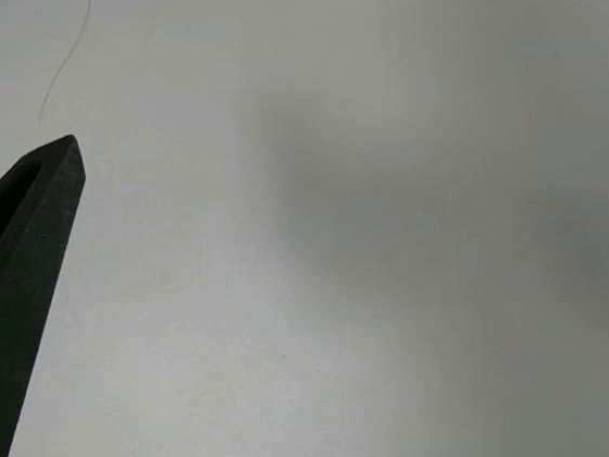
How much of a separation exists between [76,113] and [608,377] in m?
0.20

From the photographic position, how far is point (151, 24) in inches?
9.81

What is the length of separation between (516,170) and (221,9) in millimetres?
117

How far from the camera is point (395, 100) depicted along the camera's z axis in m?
0.24

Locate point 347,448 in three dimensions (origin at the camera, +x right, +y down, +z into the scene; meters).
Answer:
(0.014, 0.073, 0.240)

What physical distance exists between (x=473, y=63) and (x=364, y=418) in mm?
126

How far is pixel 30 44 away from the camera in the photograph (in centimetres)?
25.2

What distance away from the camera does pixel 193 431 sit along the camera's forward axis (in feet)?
0.80

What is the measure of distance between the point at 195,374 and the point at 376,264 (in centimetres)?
7.2

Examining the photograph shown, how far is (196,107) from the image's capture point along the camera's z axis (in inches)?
9.74

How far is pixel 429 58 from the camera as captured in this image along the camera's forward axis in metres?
0.24

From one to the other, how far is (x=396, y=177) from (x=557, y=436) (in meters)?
0.10

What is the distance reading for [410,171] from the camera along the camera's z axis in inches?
9.54

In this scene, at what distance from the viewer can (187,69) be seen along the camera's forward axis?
0.25 meters

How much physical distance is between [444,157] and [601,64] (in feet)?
0.21

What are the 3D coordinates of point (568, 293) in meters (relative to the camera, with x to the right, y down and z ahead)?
(0.088, 0.021, 0.238)

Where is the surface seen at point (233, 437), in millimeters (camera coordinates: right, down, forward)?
(-24, 70, 243)

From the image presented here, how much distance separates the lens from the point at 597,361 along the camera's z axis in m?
0.24
